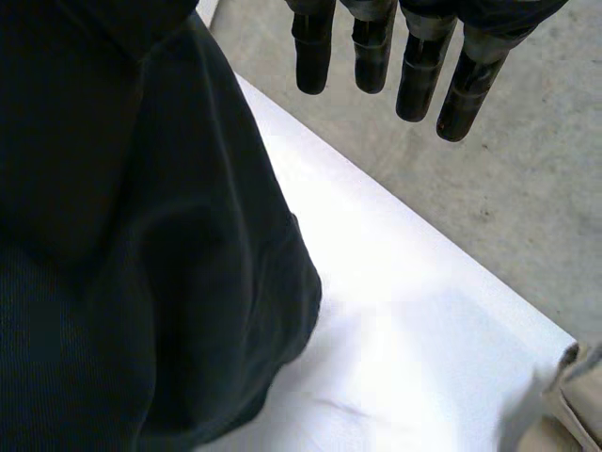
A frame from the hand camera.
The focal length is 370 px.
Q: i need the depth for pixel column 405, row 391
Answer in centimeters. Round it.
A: Estimated at 30 cm.
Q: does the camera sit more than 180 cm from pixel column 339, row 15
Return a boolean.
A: false
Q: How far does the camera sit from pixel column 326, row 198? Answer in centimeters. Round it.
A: I'd say 54 cm.
